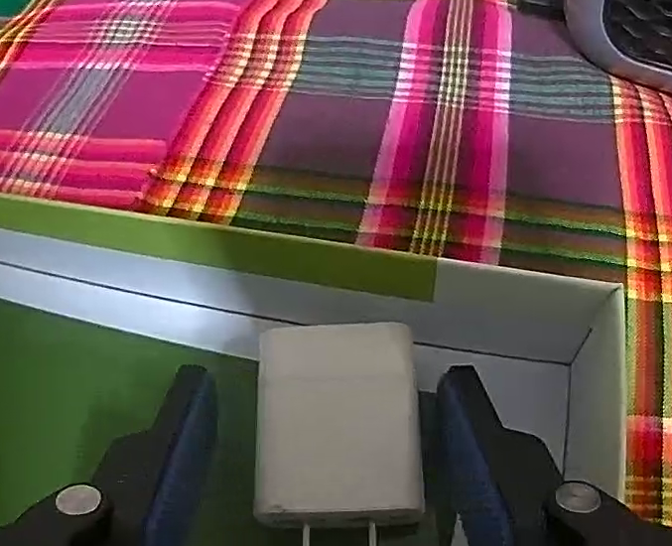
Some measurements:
**What depth does the camera see the point at [322, 317] at in mm?**
Roughly 142 mm.

**Is the camera more than 100 mm away from the point at [415, 20]? Yes or no?**
Yes.

**How far back from the lens is the point at [613, 30] in mm?**
Roughly 171 mm.

**What's the front-to-back distance from the point at [649, 421] to the point at [619, 48], relative to the camera in mm?**
Roughly 46 mm.

**How far from the point at [69, 298] is the point at [649, 421] in mm?**
Roughly 152 mm.

**Check: the point at [69, 298] nearer than 100 mm to camera? Yes or no?**
No.

